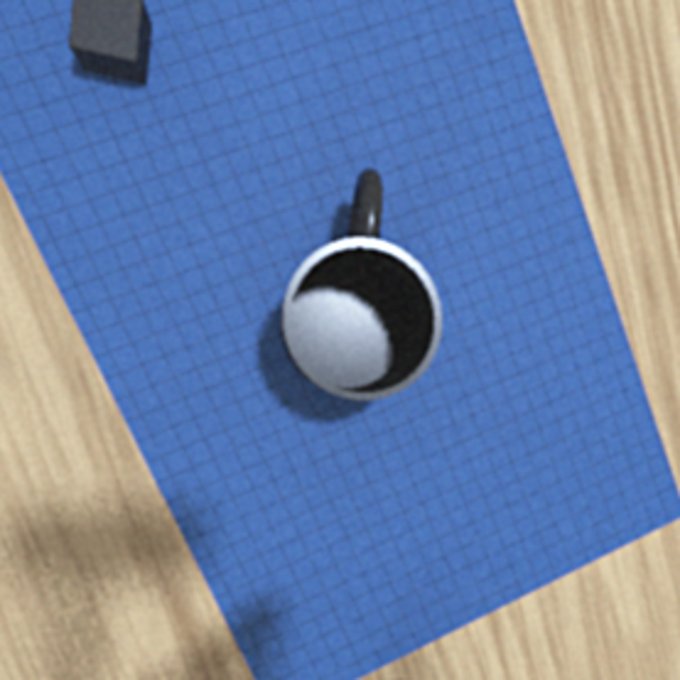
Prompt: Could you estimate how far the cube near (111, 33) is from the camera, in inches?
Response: Somewhere near 13.5 inches.

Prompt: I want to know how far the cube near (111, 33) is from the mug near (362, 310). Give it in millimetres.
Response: ~159 millimetres

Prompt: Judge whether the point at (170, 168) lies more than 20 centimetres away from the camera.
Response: yes

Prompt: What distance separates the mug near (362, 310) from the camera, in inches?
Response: It's roughly 14.6 inches from the lens.

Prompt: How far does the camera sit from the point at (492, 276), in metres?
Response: Around 0.382 metres.

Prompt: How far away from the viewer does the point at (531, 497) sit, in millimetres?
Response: Approximately 379 millimetres.

